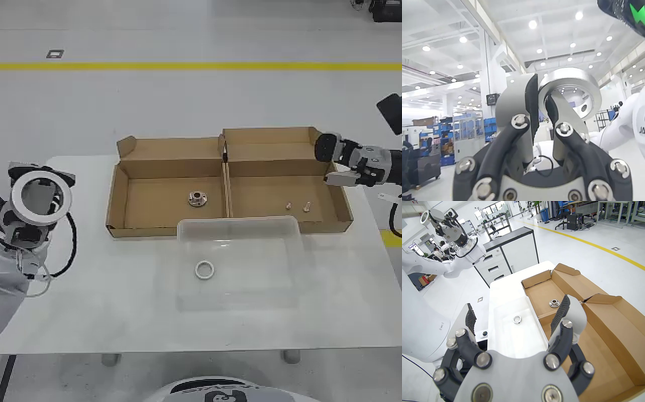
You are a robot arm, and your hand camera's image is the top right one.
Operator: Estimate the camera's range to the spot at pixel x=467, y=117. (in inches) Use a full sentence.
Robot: From the viewpoint of this photo, the spot at pixel x=467, y=117 is 252.6 in away.
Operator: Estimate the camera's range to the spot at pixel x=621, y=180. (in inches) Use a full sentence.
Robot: From the viewpoint of this photo, the spot at pixel x=621, y=180 is 2.6 in away.
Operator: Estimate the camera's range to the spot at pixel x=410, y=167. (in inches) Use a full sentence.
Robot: From the viewpoint of this photo, the spot at pixel x=410, y=167 is 148.8 in away.
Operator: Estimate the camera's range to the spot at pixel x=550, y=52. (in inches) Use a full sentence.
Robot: From the viewpoint of this photo, the spot at pixel x=550, y=52 is 316.9 in away.
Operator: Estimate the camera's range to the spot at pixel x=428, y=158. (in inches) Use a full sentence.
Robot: From the viewpoint of this photo, the spot at pixel x=428, y=158 is 170.6 in away.
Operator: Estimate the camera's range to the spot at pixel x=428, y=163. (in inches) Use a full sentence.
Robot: From the viewpoint of this photo, the spot at pixel x=428, y=163 is 167.8 in away.
